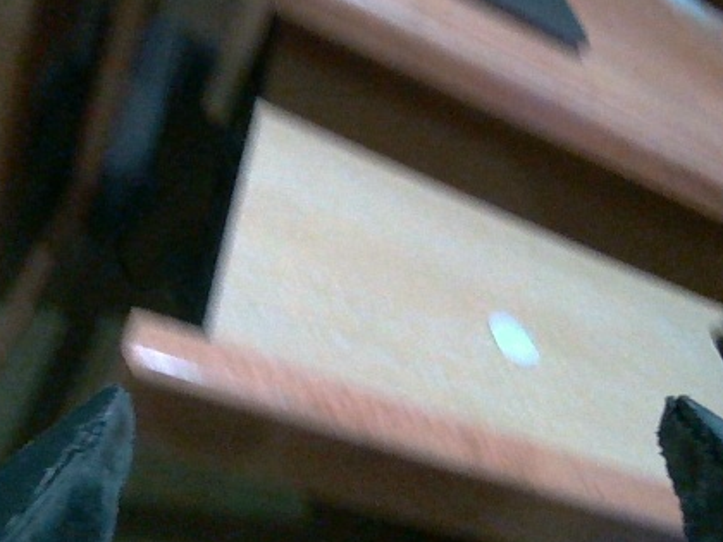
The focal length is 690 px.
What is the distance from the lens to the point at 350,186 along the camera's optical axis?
0.347 meters

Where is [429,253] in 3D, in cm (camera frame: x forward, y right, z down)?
(34.1, 3.3, -0.9)

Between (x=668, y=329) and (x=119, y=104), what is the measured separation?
748 millimetres

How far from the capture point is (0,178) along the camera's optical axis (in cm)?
41.5

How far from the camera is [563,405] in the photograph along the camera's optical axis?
0.313 metres

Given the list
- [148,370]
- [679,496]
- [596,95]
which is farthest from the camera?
[596,95]

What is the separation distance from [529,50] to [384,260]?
13.5 centimetres

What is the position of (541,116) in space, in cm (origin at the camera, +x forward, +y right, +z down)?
(34.6, 9.0, -7.7)

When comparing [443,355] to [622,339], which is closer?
[443,355]

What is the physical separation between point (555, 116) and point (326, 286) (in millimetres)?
151

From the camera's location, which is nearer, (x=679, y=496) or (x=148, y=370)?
(x=679, y=496)

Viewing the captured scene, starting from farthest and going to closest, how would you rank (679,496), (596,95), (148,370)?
(596,95) > (148,370) > (679,496)

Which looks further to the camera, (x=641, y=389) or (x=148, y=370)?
(x=641, y=389)

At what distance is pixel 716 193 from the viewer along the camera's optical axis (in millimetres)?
379

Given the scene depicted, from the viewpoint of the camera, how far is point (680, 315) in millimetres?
420

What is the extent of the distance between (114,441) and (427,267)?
253mm

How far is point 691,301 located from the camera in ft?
1.430

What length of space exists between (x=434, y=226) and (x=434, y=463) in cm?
15.5

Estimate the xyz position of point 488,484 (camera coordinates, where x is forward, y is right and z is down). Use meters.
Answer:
(0.242, 0.044, 0.075)

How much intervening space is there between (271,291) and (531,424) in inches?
4.87

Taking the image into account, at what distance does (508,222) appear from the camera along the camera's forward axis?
1.299 feet

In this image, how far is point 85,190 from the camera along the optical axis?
0.970 metres

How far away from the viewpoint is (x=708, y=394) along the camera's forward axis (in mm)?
378
